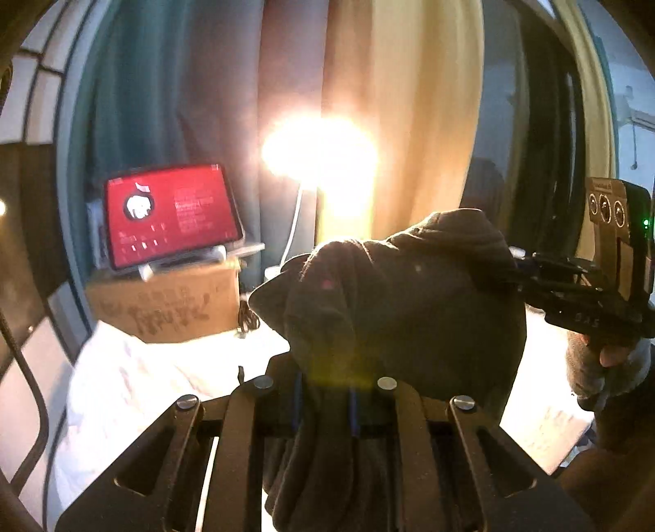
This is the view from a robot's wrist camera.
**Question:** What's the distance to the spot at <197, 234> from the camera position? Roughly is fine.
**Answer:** 38cm

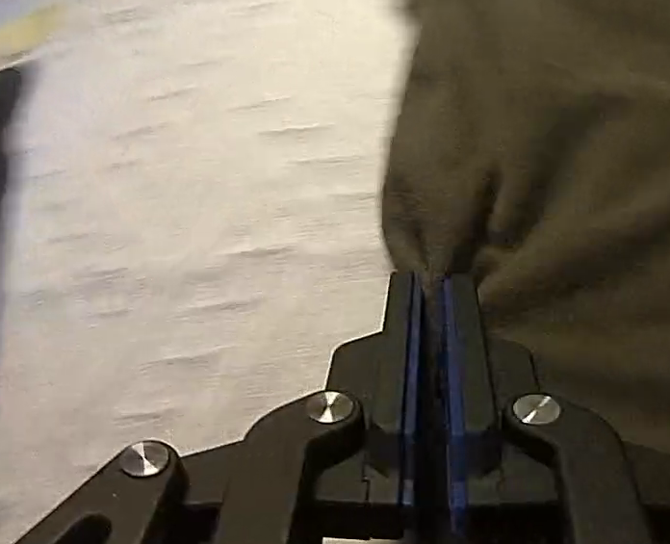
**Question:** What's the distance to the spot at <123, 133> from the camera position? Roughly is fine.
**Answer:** 19cm

